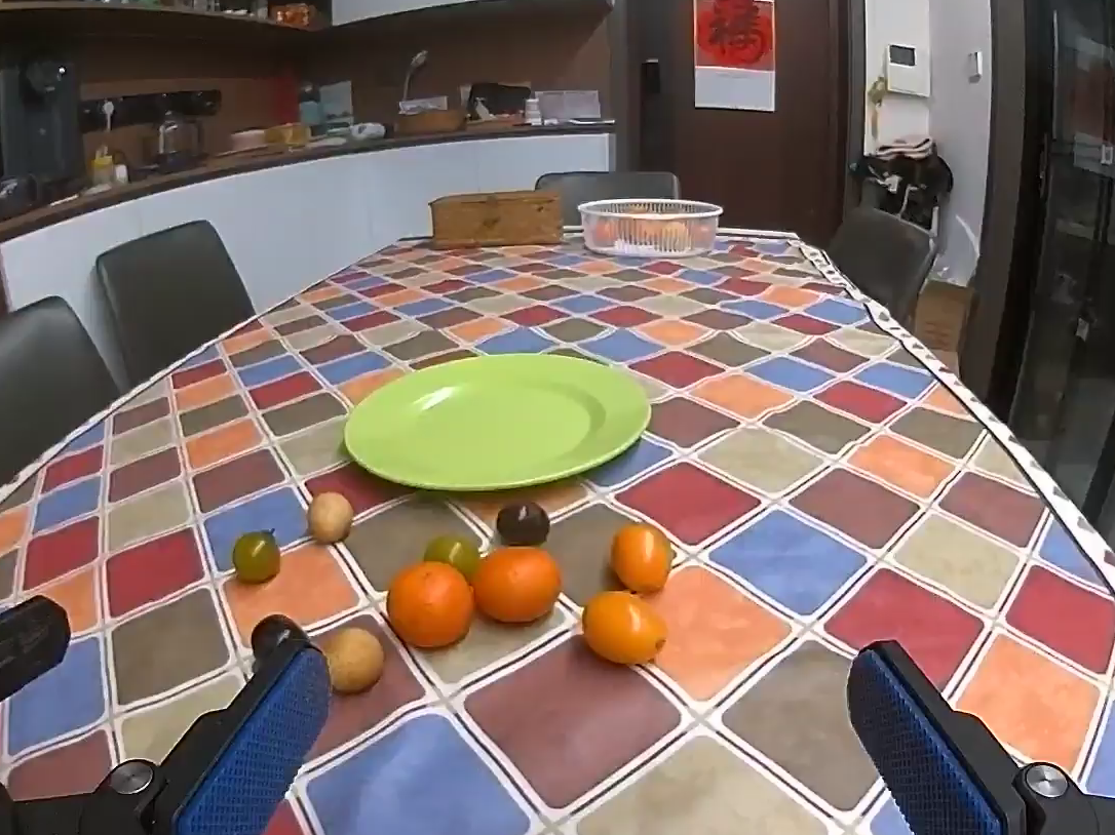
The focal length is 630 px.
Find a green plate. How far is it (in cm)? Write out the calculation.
Pixel: (486, 422)
Endpoints: (344, 437), (648, 407)
Span in pixels = √((648 − 344)² + (437 − 407)²) = 305 px
Real span ≈ 21.8 cm
Depth = focal length × real span ÷ span in pixels = 630 × 21.8 ÷ 305 = 45.0 cm
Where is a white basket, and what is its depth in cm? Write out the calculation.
Pixel: (633, 228)
Endpoints: (582, 228), (717, 228)
Span in pixels = 717 − 582 = 135 px
Real span ≈ 23.5 cm
Depth = focal length × real span ÷ span in pixels = 630 × 23.5 ÷ 135 = 109.7 cm
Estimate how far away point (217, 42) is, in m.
1.551
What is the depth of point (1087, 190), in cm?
124.5
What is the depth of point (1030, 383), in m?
1.686
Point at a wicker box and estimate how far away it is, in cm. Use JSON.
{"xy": [463, 219], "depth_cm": 114.9}
